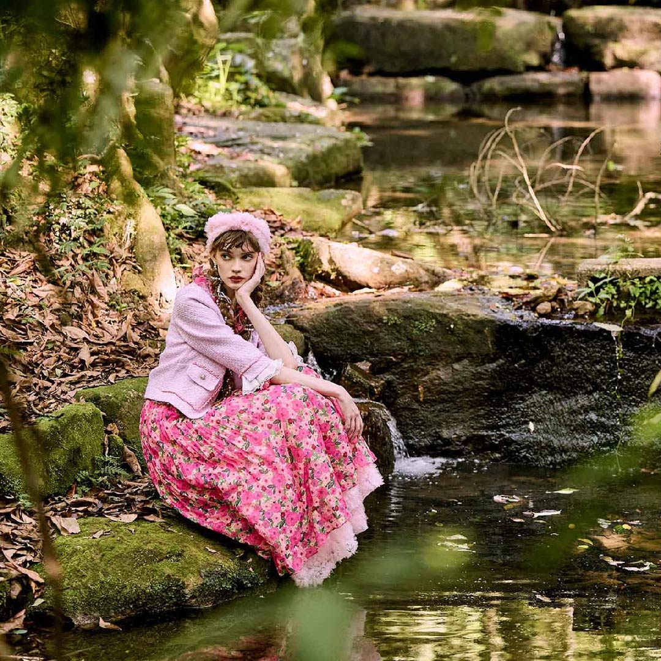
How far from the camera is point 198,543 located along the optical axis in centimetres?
813

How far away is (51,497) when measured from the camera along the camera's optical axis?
8.36m

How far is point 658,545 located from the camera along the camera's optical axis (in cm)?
891

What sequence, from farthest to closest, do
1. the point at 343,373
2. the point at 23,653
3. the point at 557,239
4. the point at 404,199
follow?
the point at 404,199, the point at 557,239, the point at 343,373, the point at 23,653

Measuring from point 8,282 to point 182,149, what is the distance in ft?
22.7

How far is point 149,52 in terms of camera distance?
10.2 feet

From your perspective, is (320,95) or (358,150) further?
(320,95)

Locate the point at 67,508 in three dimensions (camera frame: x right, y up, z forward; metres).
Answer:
(-1.12, -0.76, 8.26)

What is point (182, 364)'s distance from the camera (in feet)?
27.4

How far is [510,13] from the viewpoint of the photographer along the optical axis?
38.9m

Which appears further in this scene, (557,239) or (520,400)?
(557,239)

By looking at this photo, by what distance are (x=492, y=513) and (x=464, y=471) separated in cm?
154

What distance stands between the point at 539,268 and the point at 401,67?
2623cm

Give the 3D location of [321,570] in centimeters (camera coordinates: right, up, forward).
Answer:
(-4, -101, 823)

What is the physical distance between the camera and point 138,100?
3041mm

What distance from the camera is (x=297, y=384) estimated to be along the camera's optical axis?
8.24 m

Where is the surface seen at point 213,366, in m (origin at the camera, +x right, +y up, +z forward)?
(-0.50, -0.15, 8.38)

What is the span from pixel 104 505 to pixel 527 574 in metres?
1.86

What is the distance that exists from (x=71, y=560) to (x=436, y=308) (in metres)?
4.83

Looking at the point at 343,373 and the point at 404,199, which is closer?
the point at 343,373

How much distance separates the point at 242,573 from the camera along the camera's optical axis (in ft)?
26.3

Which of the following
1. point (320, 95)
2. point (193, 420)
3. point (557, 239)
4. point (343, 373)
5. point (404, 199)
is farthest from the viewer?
point (320, 95)

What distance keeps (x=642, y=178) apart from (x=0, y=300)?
11799 millimetres
